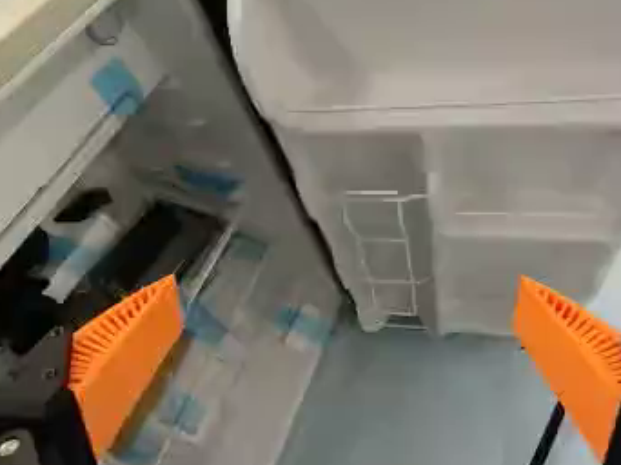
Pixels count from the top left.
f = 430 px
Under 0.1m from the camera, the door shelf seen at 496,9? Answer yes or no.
no
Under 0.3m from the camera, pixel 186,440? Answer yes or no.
no
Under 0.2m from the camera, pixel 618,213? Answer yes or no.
no
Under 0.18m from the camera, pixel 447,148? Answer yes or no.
no
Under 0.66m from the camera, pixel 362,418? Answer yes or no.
no
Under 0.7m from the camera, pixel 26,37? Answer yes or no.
yes
